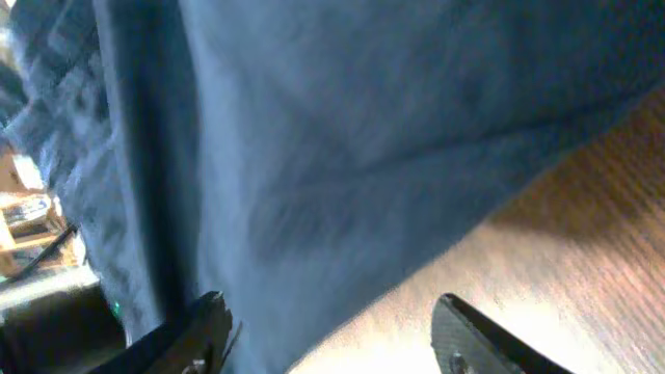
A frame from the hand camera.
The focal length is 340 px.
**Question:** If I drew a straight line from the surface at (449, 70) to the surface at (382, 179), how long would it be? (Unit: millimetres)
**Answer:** About 42 mm.

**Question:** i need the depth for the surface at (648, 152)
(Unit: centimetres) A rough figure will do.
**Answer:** About 8 cm.

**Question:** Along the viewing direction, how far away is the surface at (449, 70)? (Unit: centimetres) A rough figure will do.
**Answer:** About 10 cm.

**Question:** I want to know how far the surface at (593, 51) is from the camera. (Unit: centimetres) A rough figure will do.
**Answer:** About 8 cm.

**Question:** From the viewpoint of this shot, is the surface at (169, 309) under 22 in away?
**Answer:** Yes.

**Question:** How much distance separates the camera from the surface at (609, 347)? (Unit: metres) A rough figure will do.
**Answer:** About 0.09 m.

